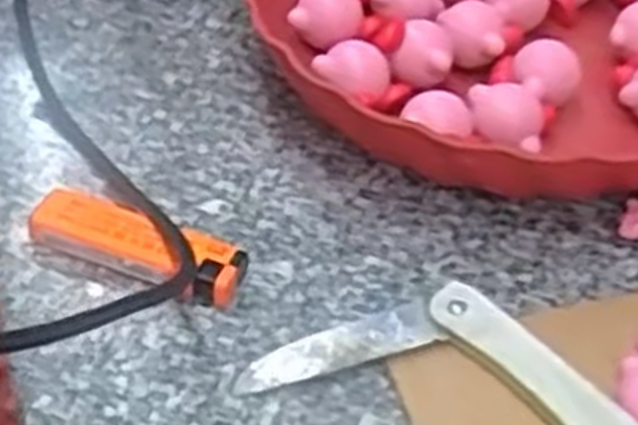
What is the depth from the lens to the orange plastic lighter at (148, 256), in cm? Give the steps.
Edge pixels: (32, 208), (240, 284)
Real size across the line of sight ≈ 8.1 cm
Size in the image = √((240 - 32)² + (284 - 208)²) = 221 px
Focal length ≈ 1150 px
Depth = focal length × real size / size in the image = 1150 × 8.1 / 221 = 42.1 cm
